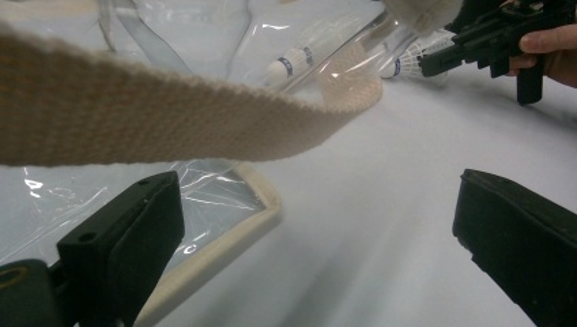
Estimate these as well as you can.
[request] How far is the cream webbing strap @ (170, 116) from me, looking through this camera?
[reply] 0.044 m
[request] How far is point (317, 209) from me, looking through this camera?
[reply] 0.188 m
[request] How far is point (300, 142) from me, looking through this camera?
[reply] 0.074 m
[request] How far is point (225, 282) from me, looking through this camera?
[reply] 0.145 m
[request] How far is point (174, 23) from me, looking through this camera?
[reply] 0.347 m
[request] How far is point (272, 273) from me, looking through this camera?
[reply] 0.153 m
